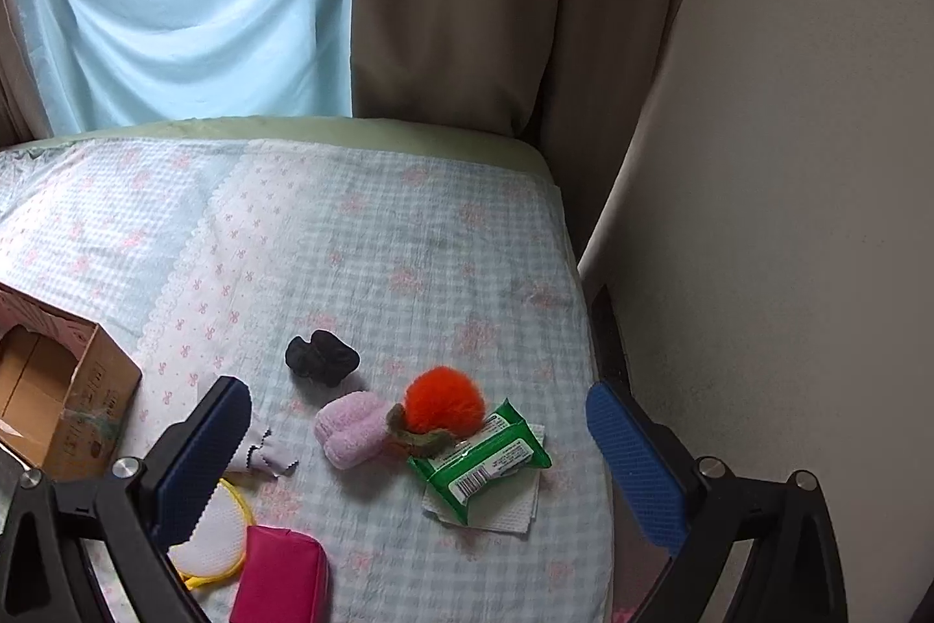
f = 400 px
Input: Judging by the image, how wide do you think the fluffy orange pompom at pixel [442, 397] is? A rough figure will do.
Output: 3 inches.
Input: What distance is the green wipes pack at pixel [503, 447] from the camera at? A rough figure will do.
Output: 12 inches.
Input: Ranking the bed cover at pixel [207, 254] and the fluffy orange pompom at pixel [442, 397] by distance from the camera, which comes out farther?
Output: The bed cover.
